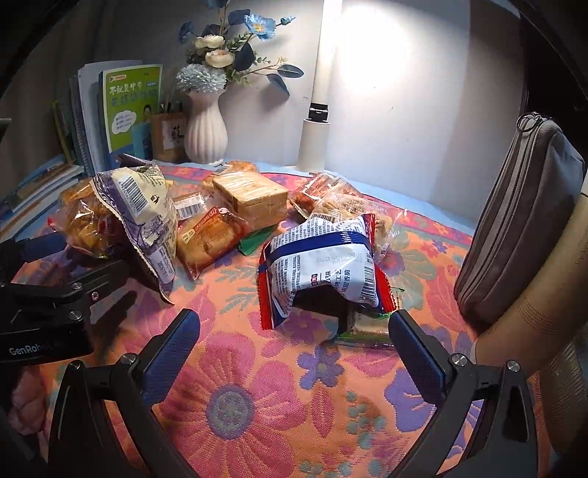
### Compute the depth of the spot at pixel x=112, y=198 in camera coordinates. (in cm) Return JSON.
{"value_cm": 9.9}

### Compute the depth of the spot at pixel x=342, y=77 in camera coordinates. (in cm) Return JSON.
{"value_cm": 33.4}

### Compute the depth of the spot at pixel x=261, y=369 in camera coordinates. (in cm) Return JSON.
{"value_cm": 13.3}

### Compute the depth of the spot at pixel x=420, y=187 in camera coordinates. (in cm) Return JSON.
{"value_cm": 41.1}

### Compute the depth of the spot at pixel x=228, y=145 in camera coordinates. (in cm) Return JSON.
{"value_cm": 48.3}

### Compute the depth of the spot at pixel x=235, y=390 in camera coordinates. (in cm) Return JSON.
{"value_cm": 11.9}

